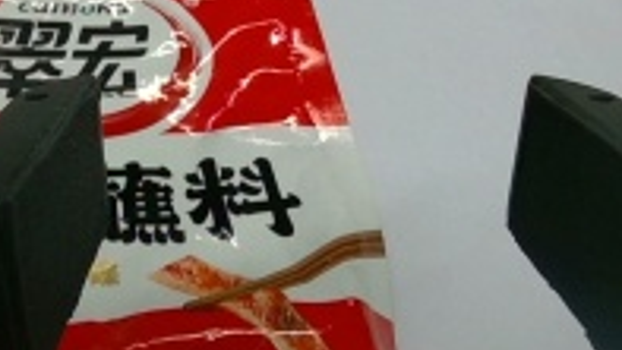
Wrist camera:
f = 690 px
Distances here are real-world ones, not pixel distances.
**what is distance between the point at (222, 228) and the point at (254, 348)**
1.3 inches

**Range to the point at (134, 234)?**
5.8 inches

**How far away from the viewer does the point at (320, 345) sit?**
5.3 inches

